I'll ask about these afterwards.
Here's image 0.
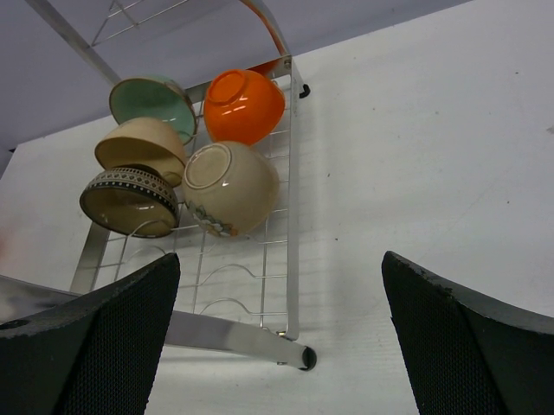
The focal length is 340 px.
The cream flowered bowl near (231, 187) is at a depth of 35 centimetres.
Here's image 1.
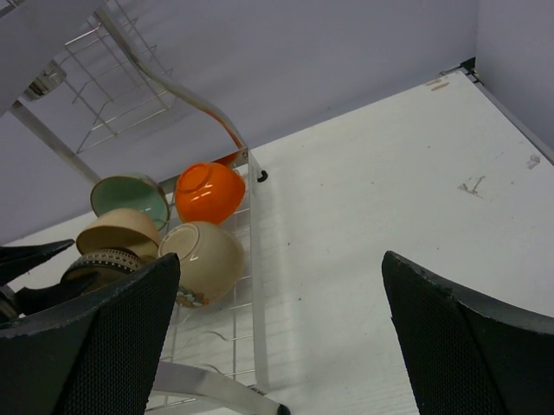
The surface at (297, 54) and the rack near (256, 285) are 40 centimetres apart.
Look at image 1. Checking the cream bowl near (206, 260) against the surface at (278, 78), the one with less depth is the cream bowl near (206, 260).
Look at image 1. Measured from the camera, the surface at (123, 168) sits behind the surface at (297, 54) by 10 centimetres.
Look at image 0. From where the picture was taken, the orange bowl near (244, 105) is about 42 centimetres away.
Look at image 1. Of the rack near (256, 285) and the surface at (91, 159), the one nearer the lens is the rack near (256, 285).
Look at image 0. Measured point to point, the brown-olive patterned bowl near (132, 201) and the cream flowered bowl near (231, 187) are 15 centimetres apart.
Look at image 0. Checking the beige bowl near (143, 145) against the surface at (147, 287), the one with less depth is the surface at (147, 287).
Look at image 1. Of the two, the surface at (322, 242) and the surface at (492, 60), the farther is the surface at (492, 60).
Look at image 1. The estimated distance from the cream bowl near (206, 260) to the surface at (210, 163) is 17 centimetres.
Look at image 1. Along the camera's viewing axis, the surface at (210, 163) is 51 centimetres out.
